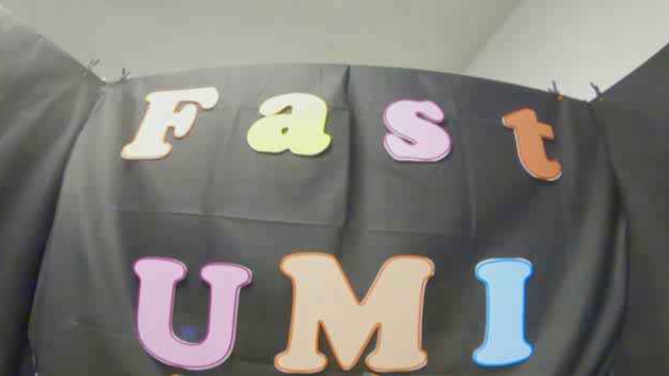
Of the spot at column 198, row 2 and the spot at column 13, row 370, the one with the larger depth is the spot at column 198, row 2.
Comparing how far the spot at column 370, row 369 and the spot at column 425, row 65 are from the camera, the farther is the spot at column 425, row 65.
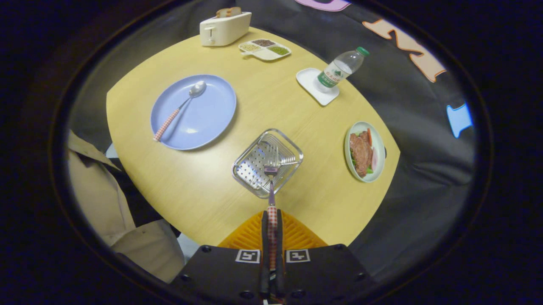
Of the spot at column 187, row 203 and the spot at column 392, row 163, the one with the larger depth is the spot at column 392, row 163.
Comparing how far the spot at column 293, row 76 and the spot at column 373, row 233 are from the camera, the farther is the spot at column 373, row 233.
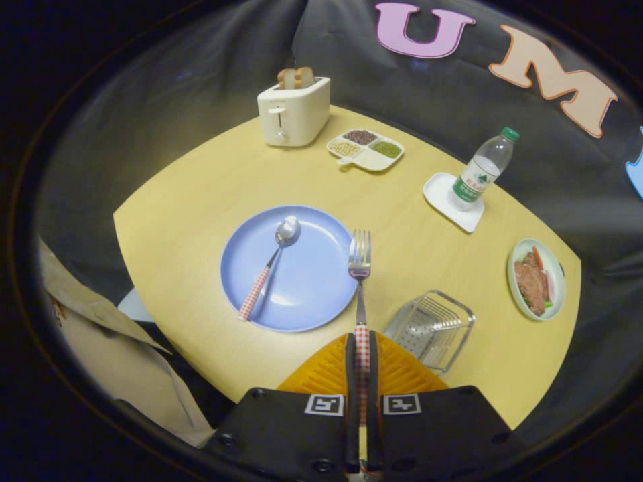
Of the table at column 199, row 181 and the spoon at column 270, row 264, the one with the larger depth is the table.
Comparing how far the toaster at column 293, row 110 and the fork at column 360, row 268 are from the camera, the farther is the toaster.
